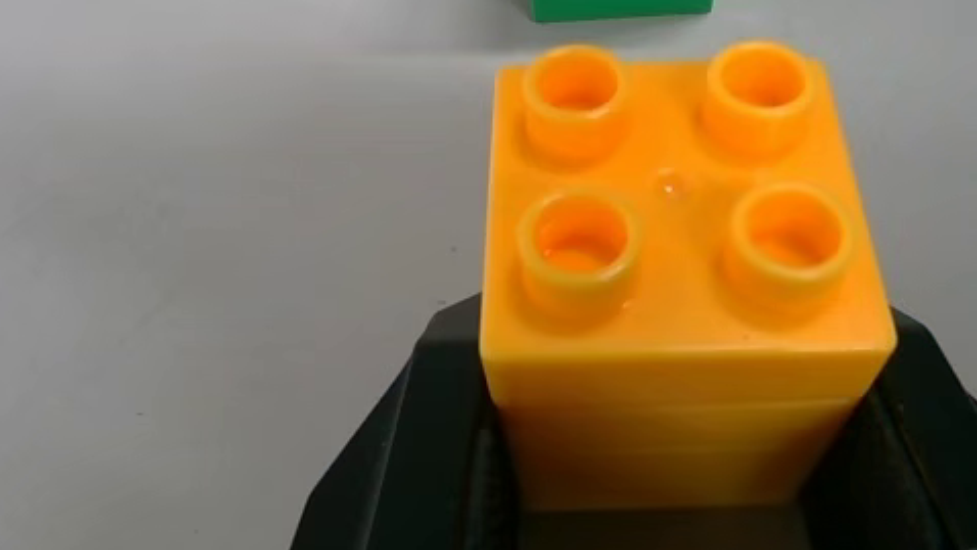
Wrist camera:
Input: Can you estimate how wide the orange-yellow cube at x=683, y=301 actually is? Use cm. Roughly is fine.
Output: approximately 3 cm
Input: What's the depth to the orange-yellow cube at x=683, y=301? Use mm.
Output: approximately 65 mm
